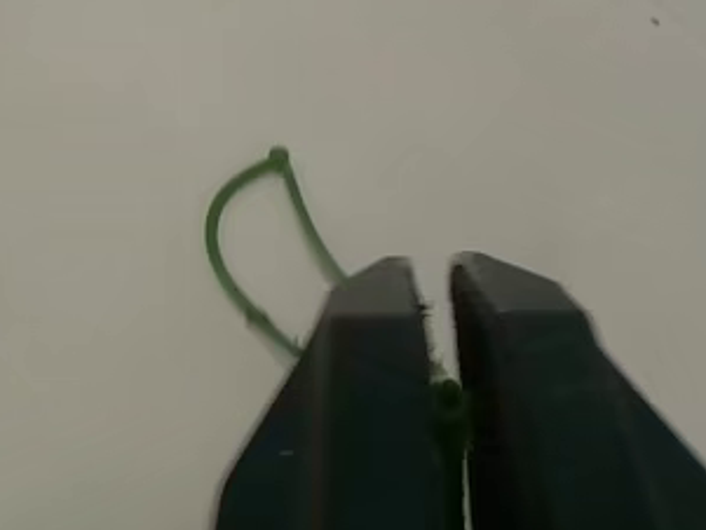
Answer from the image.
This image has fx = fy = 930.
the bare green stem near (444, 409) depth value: 76 mm
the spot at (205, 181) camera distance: 149 mm
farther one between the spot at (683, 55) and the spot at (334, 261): the spot at (683, 55)
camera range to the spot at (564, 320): 78 mm
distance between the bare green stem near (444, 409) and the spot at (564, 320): 13 mm
